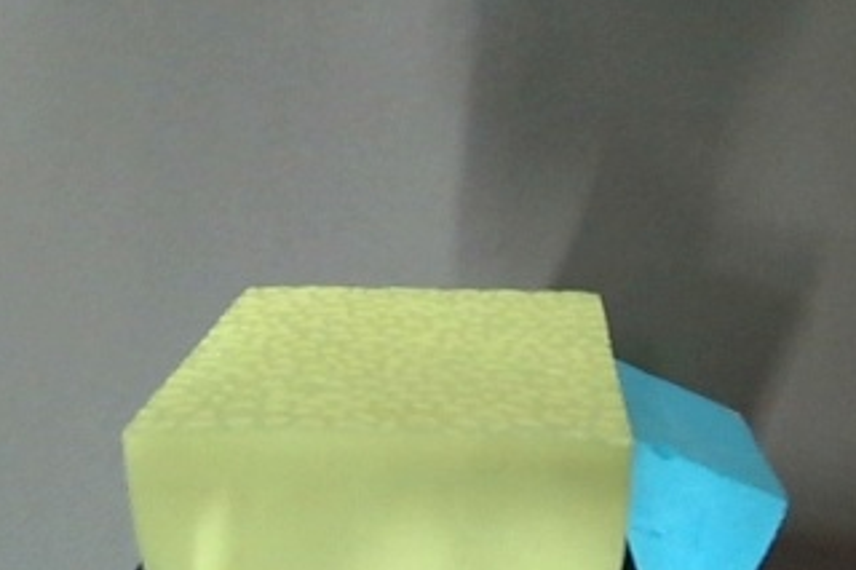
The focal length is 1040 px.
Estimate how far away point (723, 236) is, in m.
0.267
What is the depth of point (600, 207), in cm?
26.9
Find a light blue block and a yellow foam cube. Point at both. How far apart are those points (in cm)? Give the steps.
Light blue block: pixel (707, 515), depth ≈ 21.6 cm
Yellow foam cube: pixel (381, 475), depth ≈ 11.9 cm
Difference across the image ≈ 7.0 cm
Depth difference = 21.6 − 11.9 = 9.7 cm
Straight-line distance = √(difference across the image² + depth difference²) = √(7.0² + 9.7²) = 12.0 cm
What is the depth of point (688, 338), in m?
0.271
